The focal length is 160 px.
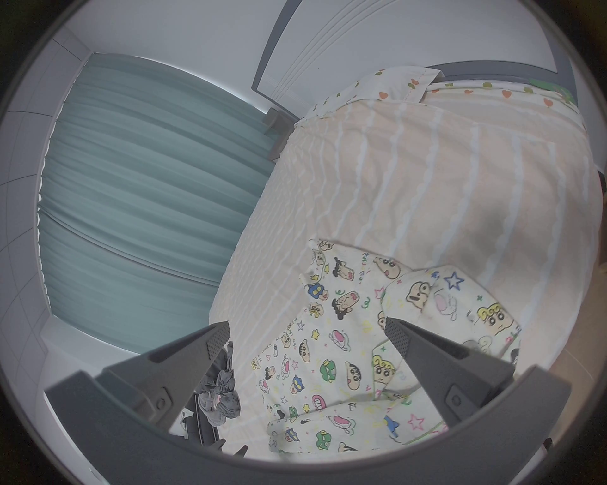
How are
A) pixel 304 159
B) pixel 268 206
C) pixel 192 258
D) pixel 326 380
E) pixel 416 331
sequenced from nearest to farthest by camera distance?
pixel 416 331 → pixel 326 380 → pixel 304 159 → pixel 268 206 → pixel 192 258

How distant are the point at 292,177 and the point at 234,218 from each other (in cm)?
98.7

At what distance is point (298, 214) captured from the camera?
0.589 m

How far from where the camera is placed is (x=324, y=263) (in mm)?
385

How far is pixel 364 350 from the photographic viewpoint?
23.5 cm

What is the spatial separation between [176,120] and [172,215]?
0.838 metres

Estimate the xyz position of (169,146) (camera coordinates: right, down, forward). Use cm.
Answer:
(-112.5, -81.2, 100.4)

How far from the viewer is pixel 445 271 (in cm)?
18.0

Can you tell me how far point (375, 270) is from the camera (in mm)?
264

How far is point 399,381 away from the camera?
170 mm

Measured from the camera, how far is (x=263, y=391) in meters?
0.389

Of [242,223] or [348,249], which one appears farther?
[242,223]

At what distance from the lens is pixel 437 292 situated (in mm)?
182

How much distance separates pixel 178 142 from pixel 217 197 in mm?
604

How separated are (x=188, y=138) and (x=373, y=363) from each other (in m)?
1.745

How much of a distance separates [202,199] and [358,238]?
4.758 ft

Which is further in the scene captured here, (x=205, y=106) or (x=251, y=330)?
(x=205, y=106)

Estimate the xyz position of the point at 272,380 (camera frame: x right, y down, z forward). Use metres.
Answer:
(-0.089, 0.409, 0.394)

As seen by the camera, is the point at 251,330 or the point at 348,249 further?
the point at 251,330

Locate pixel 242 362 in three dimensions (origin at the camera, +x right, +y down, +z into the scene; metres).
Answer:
(-0.259, 0.514, 0.586)

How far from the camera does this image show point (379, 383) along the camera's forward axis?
0.186 m

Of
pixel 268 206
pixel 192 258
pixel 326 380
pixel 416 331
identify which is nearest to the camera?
pixel 416 331

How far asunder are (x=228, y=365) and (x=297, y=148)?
1083 mm
